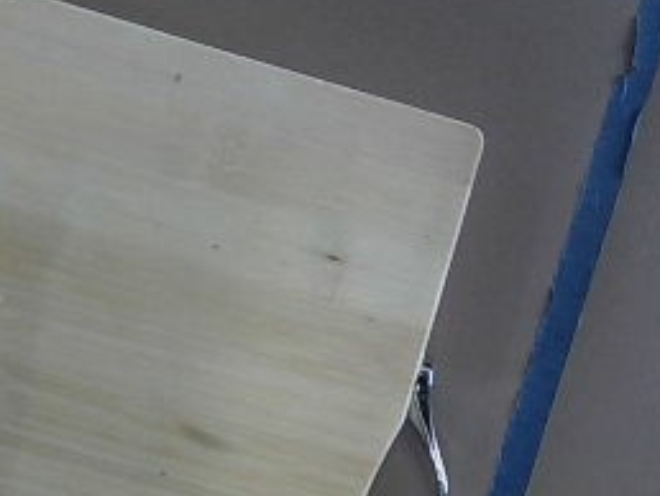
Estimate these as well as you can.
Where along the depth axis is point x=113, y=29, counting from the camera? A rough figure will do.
roughly 32 cm

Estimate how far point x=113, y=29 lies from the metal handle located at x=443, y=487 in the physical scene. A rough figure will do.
roughly 15 cm

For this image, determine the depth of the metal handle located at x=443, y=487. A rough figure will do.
roughly 33 cm

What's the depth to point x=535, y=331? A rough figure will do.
roughly 33 cm

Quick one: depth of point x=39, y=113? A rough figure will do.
roughly 32 cm

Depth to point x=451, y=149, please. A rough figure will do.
roughly 32 cm

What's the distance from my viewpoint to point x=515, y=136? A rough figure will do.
roughly 33 cm

